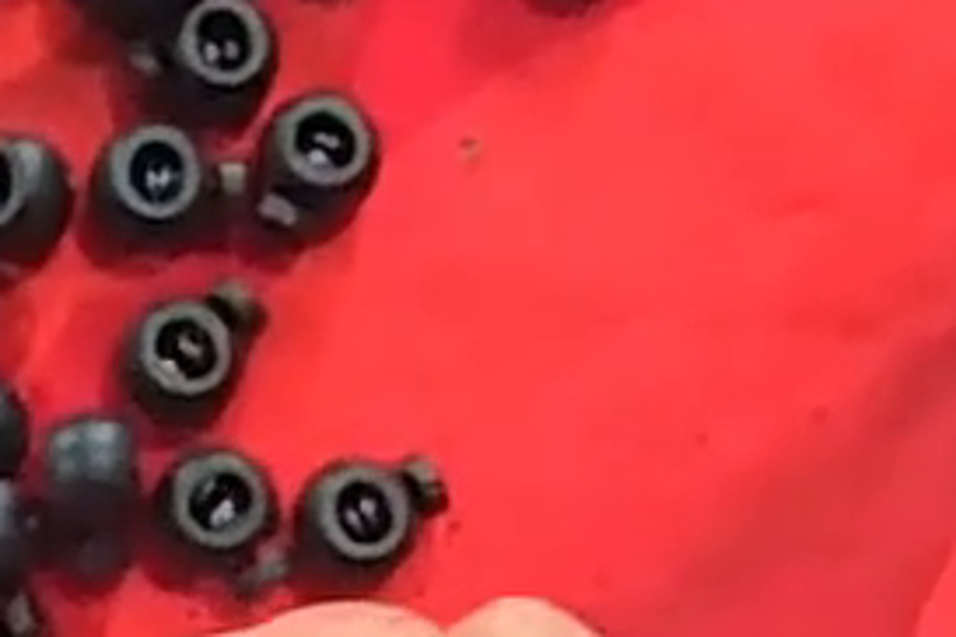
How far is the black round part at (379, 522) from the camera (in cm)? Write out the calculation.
Edges: (293, 510), (445, 509)
True span ~ 1.9 cm
Apparent span = sqrt((445 - 293)**2 + (510 - 509)**2) = 152 px
Focal length ~ 2230 px
Distance from the camera = focal length * true span / apparent span = 2230 * 1.9 / 152 = 27.9 cm
